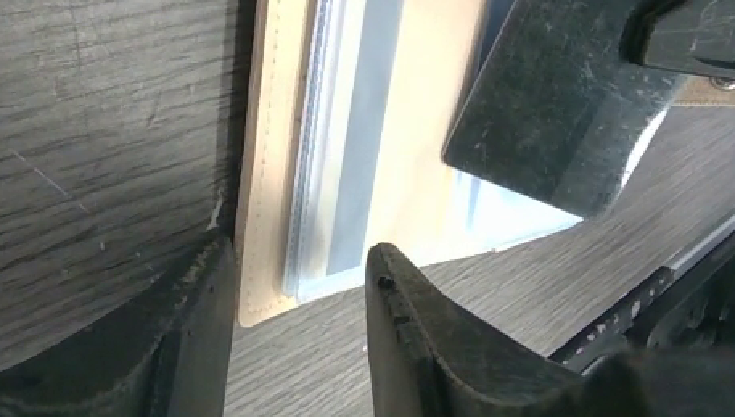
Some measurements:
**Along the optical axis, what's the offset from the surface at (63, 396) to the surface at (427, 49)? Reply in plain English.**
Close to 10.4 centimeters.

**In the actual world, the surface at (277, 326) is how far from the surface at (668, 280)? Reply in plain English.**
Roughly 25.9 centimeters in a straight line.

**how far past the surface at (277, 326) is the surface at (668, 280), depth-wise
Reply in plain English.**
Looks like 19.4 centimeters.

